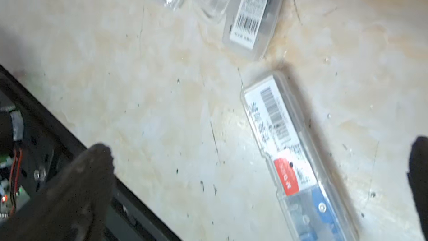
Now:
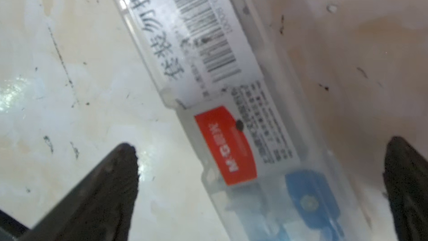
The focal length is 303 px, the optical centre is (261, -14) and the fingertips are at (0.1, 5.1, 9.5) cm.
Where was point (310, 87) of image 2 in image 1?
[321, 152]
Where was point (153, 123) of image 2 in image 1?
[254, 173]
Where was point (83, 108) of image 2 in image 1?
[221, 165]
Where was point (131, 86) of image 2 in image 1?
[244, 153]
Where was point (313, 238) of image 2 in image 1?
[326, 230]
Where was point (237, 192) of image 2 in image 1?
[290, 201]
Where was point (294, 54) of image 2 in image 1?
[315, 137]
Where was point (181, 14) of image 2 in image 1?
[269, 115]
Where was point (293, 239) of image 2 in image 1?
[317, 229]
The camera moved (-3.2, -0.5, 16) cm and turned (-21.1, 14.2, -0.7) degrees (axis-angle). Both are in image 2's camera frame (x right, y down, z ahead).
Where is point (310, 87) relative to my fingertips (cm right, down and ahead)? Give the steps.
In image 1: (321, 152)
Lens distortion: small
Corrected for the turn = (321, 152) rotated by (21.1, -14.2, 0.7) degrees = (241, 25)
Parallax in x = 241 − 310 = -69 px
Pixels from centre = 241 − 261 = -20 px
Depth = (focal length × move right − pixels from centre × move ahead) / parallax = (303 × (-3.2) − (-20) × 16) / (-69) = (-969.6 − (-320)) / (-69) = -649.6 / (-69) = 9.4 cm
Right of the camera ≈ 1.5 cm
Down from the camera ≈ 2.9 cm
From the fingertips = (right, down, depth) − fingertips = (1.5, 2.9, 9.4) − (0.1, 5.1, 9.5) = (1.4, -2.2, -0.1) cm
Between the fingers? no
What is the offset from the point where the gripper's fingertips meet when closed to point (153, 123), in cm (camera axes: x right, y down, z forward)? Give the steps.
In image 1: (254, 173)
Lens distortion: small, but non-square pixels can throw off triangulation
Depth by eye ≈ 12.0 cm
Right of the camera ≈ -4.3 cm
Down from the camera ≈ 5.1 cm
From the fingertips = (right, down, depth) − fingertips = (-4.3, 5.1, 12.0) − (0.1, 5.1, 9.5) = (-4.4, 0.0, 2.5) cm
Between the fingers? no
